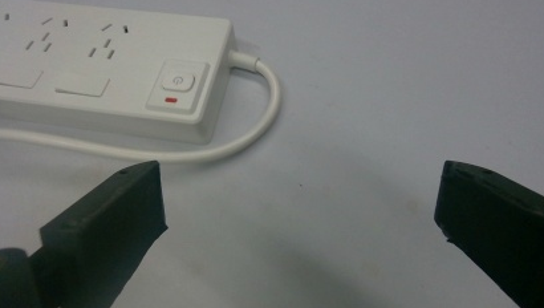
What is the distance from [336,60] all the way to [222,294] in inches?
6.55

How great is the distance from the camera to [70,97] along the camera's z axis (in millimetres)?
167

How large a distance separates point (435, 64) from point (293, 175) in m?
0.13

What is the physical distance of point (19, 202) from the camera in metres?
0.16

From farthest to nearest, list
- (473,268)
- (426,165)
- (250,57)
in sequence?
(250,57)
(426,165)
(473,268)

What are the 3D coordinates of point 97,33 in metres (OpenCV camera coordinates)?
(-0.116, -0.080, 0.191)

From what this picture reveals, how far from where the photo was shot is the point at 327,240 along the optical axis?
151 millimetres

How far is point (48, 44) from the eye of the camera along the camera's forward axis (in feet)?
0.61

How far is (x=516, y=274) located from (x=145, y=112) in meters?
0.17

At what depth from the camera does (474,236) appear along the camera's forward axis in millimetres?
78

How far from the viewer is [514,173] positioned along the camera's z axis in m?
0.17

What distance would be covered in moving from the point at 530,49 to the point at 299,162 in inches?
7.56

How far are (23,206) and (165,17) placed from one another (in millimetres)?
144

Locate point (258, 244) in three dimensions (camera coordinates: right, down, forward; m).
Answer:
(-0.007, 0.047, 0.151)

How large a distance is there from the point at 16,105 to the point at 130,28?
8.3cm

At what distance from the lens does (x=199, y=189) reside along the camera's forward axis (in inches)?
6.49

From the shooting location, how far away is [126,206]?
72mm

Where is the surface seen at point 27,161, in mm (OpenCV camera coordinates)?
(-150, 5, 175)

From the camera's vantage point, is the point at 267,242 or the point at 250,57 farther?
the point at 250,57

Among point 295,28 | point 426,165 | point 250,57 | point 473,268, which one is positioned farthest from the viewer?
point 295,28

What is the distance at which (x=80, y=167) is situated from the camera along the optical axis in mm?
173

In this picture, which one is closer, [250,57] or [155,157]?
[155,157]

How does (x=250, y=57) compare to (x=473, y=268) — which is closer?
(x=473, y=268)
